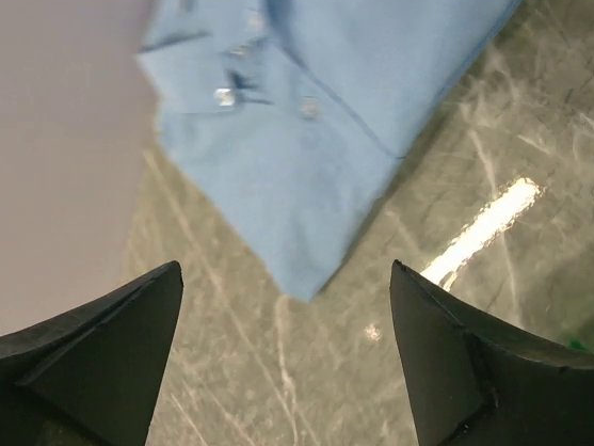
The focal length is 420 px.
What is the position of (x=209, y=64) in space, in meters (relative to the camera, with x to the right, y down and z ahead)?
(-0.057, -0.103, 0.271)

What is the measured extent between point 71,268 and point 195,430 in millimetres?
274

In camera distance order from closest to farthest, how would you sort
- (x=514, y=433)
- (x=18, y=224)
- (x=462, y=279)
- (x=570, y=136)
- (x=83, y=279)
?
(x=514, y=433), (x=570, y=136), (x=462, y=279), (x=18, y=224), (x=83, y=279)

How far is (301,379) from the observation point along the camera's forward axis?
1.204 feet

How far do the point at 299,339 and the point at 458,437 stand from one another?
27.5cm

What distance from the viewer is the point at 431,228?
23.9cm

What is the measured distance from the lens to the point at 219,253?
401 millimetres

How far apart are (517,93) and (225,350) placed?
14.56 inches

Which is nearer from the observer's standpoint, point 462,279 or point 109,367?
point 109,367

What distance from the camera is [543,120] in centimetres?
18.5

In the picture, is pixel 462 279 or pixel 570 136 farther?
pixel 462 279

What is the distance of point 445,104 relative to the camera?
0.700 ft

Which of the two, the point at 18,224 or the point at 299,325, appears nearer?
the point at 299,325

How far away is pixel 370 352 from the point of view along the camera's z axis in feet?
0.983

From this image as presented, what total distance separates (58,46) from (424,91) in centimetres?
27.2

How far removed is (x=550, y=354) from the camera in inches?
2.72

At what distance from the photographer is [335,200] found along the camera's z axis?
9.88 inches

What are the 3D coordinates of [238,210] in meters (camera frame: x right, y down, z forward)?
(-0.044, -0.009, 0.319)

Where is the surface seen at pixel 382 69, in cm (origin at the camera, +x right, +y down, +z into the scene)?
(4.1, -7.4, 20.1)

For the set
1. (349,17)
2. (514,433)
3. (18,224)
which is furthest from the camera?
(18,224)

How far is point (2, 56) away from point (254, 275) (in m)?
0.247

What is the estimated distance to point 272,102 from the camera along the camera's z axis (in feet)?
0.840

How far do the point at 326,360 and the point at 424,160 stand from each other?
0.185 m
